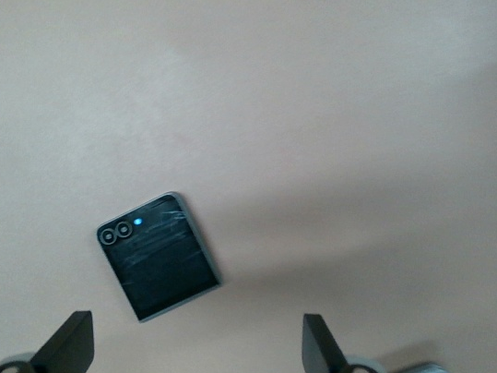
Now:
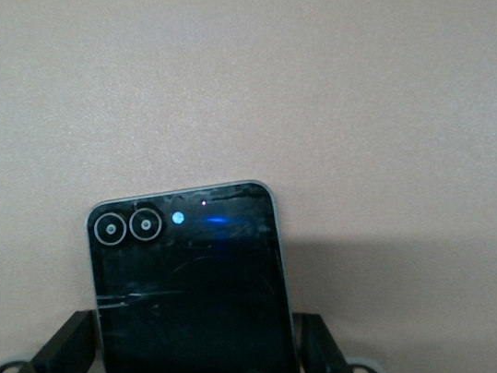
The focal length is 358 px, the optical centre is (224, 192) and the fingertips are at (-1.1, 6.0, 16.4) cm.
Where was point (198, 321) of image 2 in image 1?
[163, 268]
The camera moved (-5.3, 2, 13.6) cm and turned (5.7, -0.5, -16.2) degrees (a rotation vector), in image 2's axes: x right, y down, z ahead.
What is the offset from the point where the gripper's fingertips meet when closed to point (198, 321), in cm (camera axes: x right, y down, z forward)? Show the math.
Same point in image 1: (163, 268)
Lens distortion: small
Corrected for the turn = (163, 268) rotated by (-5.7, 0.5, 16.2) degrees = (140, 285)
Parallax in x = 140 - 198 = -58 px
Pixels from centre = 140 - 224 = -84 px
Depth = (focal length * move right - pixels from centre * move ahead) / parallax = (358 * (-5.3) - (-84) * 13.6) / (-58) = (-1897.4 - (-1142.4)) / (-58) = -755 / (-58) = 13.0 cm
Right of the camera = (x - centre x) * depth / focal length = (198 - 224) * 13.0 / 358 = -0.9 cm
Down from the camera = (y - centre y) * depth / focal length = (321 - 192) * 13.0 / 358 = 4.7 cm
From the fingertips = (right, down, depth) - fingertips = (-0.9, 4.7, 13.0) - (-1.1, 6.0, 16.4) = (0.2, -1.3, -3.4) cm
Between the fingers? maybe
